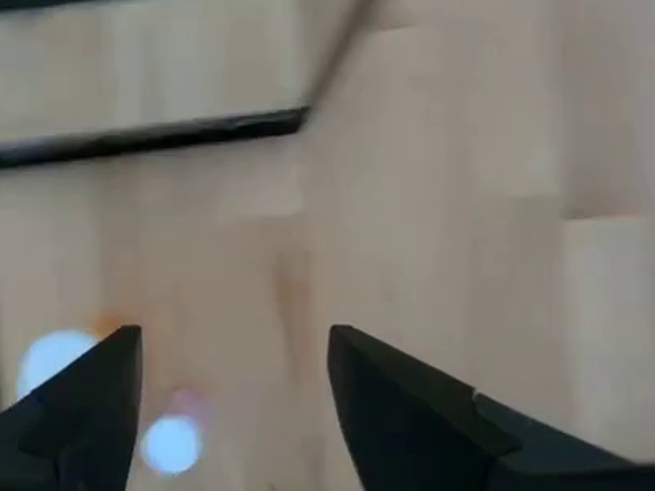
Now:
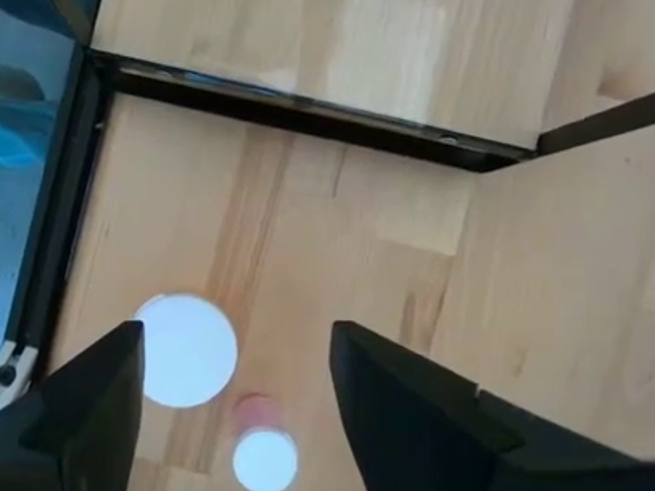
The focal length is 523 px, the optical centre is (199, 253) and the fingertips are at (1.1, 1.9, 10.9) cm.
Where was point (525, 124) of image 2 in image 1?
[285, 84]
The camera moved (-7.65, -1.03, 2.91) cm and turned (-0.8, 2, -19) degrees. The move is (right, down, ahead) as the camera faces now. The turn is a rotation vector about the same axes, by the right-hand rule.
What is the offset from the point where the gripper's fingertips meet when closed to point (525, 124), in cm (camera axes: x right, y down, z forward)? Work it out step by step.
Match in image 1: (285, 84)
Lens distortion: small
Without the rotation = (285, 84) rotated by (0.8, -2, 19) degrees = (318, 111)
Disparity in x = 318 − 525 = -207 px
Pixels from centre = 318 − 199 = 119 px
Depth = (focal length × move right − pixels from centre × move ahead) ÷ disparity = (523 × (-7.65) − 119 × 2.91) ÷ (-207) = (-4000.95 − 346.29) ÷ (-207) = -4347.24 ÷ (-207) = 21.0 cm
Right of the camera ≈ 13.3 cm
Down from the camera ≈ -5.2 cm
From the fingertips = (right, down, depth) − fingertips = (13.3, -5.2, 21.0) − (1.1, 1.9, 10.9) = (12.2, -7.1, 10.1) cm
Between the fingers? no
